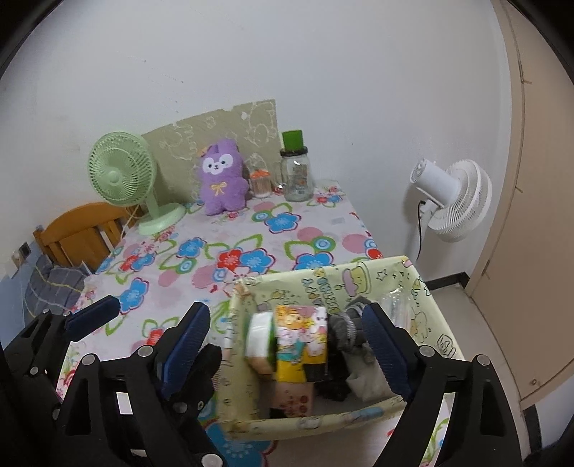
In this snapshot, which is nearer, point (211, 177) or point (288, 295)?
point (288, 295)

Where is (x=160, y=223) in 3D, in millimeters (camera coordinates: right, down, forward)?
(-369, -68, 577)

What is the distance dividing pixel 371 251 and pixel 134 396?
40.2cm

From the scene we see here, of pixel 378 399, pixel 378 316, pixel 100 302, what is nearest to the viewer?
pixel 378 316

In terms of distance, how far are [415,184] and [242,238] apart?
523mm

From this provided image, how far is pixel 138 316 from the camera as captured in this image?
322 millimetres

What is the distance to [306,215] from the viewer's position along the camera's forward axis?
518mm

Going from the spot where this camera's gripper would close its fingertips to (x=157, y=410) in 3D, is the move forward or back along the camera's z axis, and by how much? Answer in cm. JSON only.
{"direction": "back", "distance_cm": 8.6}

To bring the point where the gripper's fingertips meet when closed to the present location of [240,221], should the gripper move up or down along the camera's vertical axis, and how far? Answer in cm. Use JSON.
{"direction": "up", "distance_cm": 9.8}

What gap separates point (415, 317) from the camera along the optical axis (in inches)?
7.50

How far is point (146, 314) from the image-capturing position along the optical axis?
1.068 ft

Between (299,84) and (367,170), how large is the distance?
35.6cm

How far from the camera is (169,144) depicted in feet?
1.947

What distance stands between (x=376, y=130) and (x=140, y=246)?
0.787 m

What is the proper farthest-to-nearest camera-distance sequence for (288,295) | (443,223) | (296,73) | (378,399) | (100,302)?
1. (443,223)
2. (296,73)
3. (288,295)
4. (378,399)
5. (100,302)

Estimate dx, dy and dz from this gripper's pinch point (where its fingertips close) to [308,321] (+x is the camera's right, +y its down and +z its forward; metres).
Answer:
(0.021, 0.034, 0.070)

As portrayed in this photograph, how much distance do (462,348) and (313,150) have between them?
3.845ft

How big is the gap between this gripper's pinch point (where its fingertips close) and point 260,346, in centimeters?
8.1

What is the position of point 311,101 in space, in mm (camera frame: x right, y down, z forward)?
(76, -424, 547)

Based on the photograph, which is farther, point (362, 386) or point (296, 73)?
point (296, 73)

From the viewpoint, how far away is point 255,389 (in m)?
0.185

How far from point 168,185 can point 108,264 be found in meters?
0.343

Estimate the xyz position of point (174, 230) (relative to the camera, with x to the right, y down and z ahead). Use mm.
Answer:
(-307, -44, 560)

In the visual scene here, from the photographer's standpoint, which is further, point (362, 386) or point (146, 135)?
point (146, 135)

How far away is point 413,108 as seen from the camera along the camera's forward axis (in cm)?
53.7

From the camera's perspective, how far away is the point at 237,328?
0.191 metres

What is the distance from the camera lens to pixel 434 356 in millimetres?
63
